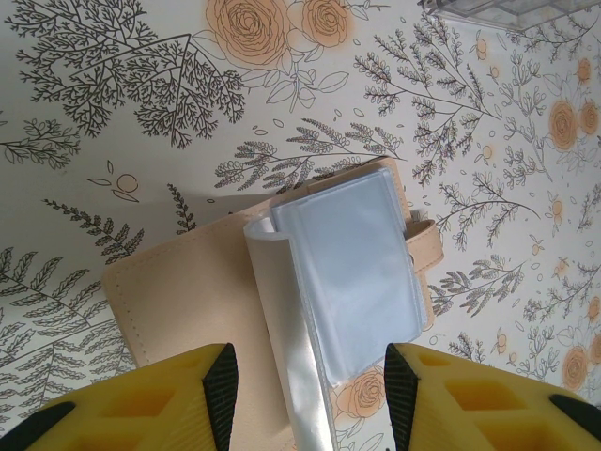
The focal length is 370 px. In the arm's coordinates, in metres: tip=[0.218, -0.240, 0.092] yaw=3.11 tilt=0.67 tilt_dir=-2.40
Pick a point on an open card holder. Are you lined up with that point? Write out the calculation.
Open card holder: pixel (169, 292)
Spot straight below the gripper: (237, 313)
Error right in the image ~ -0.025 m
Error up in the image ~ 0.011 m
Image right, in the arm's axes = (cos(yaw), sin(yaw)) = (cos(3.11), sin(3.11)) = (-1.000, 0.032)
Image up, in the arm's axes = (-sin(yaw), cos(yaw)) = (-0.032, -1.000)
Move = error right * image right + error up * image up = -0.025 * (-1.000, 0.032) + 0.011 * (-0.032, -1.000) = (0.025, -0.012) m
Goal = tip + move = (0.218, -0.240) + (0.025, -0.012) = (0.243, -0.252) m
Length of the move = sqrt(0.025**2 + (-0.012)**2) = 0.028 m
Lined up (within 0.02 m)? 0.028 >= 0.02, so no
